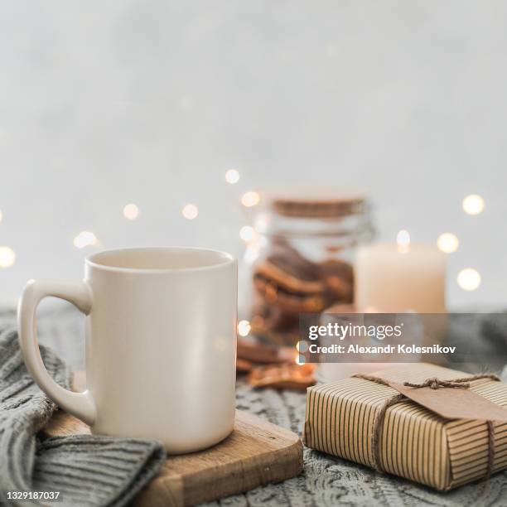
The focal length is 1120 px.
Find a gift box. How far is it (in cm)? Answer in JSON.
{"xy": [412, 422], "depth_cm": 63.1}
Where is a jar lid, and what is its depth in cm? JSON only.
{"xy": [315, 201], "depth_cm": 91.6}
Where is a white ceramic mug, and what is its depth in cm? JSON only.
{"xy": [149, 344], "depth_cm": 62.5}
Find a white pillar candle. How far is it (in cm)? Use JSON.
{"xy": [400, 277], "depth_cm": 93.2}
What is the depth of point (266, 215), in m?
0.933
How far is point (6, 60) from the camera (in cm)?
121.8
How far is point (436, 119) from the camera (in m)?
1.241
